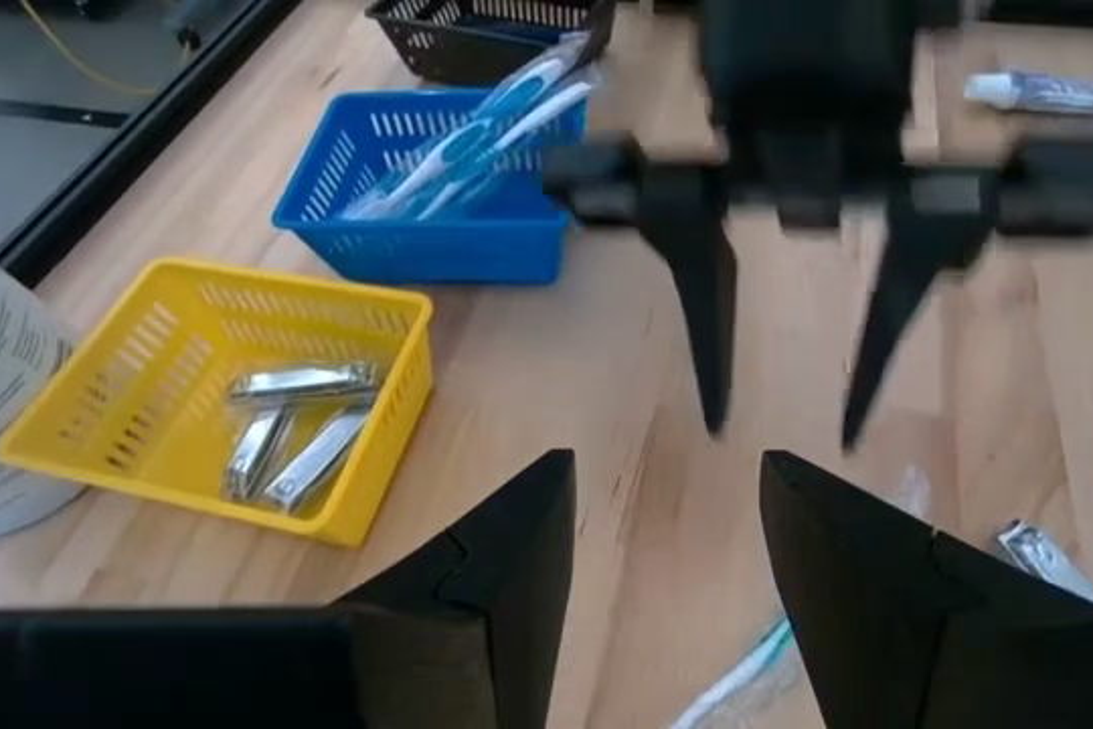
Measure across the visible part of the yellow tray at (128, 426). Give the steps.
Actual size ≈ 15.1 cm
Opposite edges: (80, 348), (413, 427)
Apparent size = √((413 - 80)² + (427 - 348)²) = 342 px
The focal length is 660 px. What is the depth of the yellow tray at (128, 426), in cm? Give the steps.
Depth = focal length · actual size / apparent size = 660 · 15.1 / 342 = 29.1 cm
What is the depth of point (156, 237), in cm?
41.5
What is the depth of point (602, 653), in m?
0.261
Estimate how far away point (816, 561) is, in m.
0.083
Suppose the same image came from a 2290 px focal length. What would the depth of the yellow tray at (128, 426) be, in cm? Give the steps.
Depth = focal length · actual size / apparent size = 2290 · 15.1 / 342 = 101.1 cm
